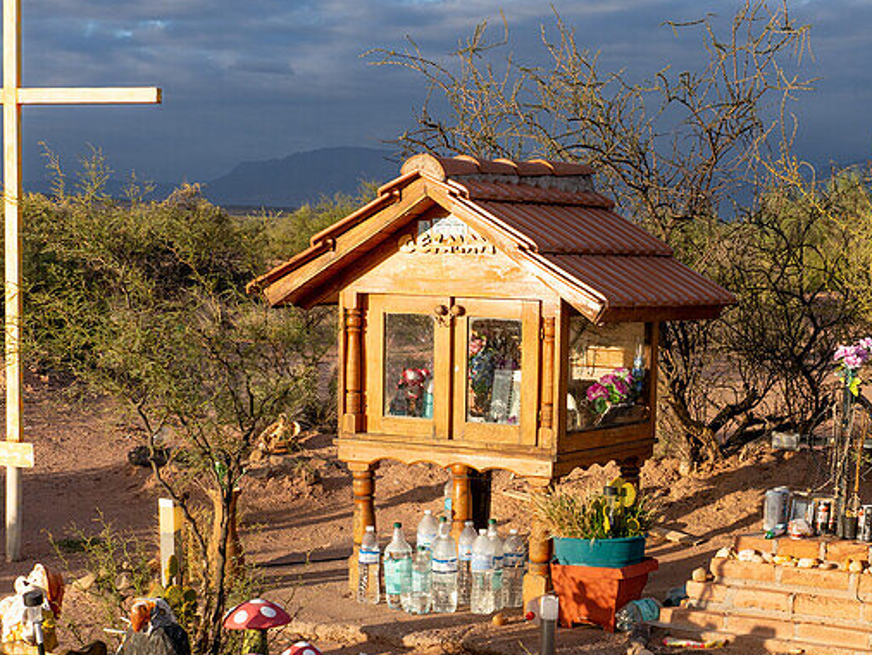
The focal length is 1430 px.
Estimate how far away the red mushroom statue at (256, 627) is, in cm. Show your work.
Edges: (280, 605), (243, 652)
Real size ≈ 28.0 cm
Size in the image = √((280 - 243)² + (652 - 605)²) = 60 px
Depth = focal length · real size / size in the image = 1430 · 28.0 / 60 = 667.3 cm
